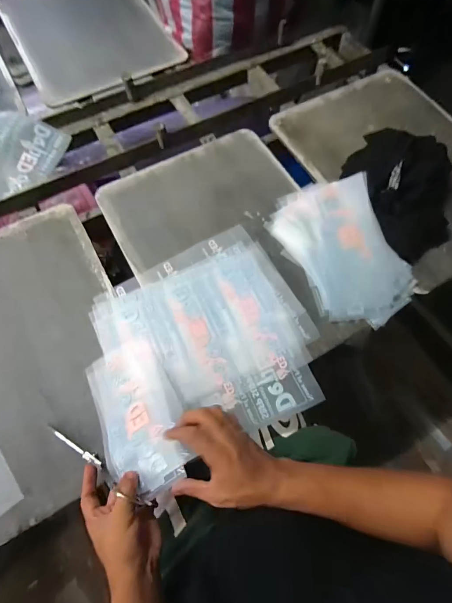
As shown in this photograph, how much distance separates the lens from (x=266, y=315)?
1.881ft

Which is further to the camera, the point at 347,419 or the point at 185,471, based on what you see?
the point at 347,419

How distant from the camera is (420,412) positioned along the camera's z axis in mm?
1228

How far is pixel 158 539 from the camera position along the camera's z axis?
0.379 metres

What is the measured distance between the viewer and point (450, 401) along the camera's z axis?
1.232 m

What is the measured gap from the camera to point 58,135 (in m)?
0.816

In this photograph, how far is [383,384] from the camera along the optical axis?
4.008 feet

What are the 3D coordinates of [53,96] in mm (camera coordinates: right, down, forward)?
(-460, -543, 874)

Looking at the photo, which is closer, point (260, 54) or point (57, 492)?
point (57, 492)

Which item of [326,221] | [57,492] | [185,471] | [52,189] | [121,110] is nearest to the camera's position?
[185,471]

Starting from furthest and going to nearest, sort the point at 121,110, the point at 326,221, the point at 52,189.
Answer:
the point at 121,110 → the point at 52,189 → the point at 326,221

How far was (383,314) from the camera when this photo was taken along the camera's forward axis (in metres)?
0.569

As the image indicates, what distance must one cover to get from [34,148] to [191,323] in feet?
2.080

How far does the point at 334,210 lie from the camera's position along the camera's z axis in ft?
2.031

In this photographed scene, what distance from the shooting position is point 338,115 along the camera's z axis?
0.772 meters

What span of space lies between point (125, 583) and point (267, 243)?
575 millimetres

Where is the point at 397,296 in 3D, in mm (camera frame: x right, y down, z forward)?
(327, -7, 574)

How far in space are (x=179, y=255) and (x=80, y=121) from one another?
0.499 m

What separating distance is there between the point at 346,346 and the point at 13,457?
3.667 ft

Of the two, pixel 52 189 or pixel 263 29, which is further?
pixel 263 29

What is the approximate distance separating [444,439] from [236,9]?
1.631 m

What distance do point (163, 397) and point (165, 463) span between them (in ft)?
0.346

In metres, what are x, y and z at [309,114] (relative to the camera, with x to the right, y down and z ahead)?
(0.206, -0.454, 0.776)
